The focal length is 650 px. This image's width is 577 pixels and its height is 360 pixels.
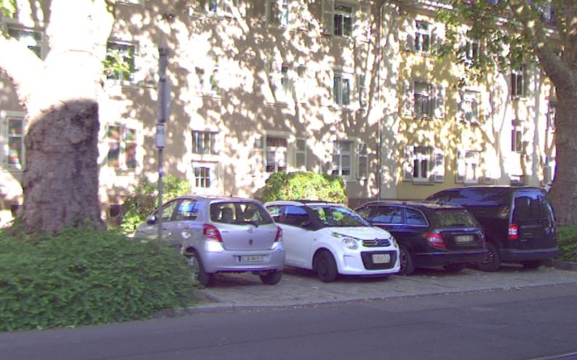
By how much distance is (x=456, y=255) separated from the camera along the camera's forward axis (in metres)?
12.9

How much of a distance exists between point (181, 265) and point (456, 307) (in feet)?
12.8

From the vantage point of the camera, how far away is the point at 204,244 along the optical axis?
407 inches

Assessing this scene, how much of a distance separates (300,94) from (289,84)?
0.64 m

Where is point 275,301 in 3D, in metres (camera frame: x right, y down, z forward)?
(-0.19, 1.71, 9.40)

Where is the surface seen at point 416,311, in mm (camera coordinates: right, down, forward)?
(1682, 1687, 8738)

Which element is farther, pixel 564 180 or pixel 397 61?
pixel 397 61

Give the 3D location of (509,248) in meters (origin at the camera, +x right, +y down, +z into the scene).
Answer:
(4.59, 1.38, 13.94)

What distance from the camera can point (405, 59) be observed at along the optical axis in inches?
1212

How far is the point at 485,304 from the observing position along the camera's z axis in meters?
9.66

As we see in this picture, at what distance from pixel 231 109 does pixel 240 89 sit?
34.5 inches

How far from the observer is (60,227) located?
947 centimetres

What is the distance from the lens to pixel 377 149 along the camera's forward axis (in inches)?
1155

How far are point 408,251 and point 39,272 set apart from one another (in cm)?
670

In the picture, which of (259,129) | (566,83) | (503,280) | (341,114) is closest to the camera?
(503,280)

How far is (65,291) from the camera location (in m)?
7.76

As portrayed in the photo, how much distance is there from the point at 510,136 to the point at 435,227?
24288mm

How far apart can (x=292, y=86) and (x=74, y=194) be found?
1768cm

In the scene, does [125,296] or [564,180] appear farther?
[564,180]

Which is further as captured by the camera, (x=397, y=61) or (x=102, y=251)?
(x=397, y=61)

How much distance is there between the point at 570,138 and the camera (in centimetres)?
1725

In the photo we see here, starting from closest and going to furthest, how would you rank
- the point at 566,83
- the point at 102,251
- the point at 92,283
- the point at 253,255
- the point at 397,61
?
the point at 92,283 → the point at 102,251 → the point at 253,255 → the point at 566,83 → the point at 397,61

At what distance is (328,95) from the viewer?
27.8m
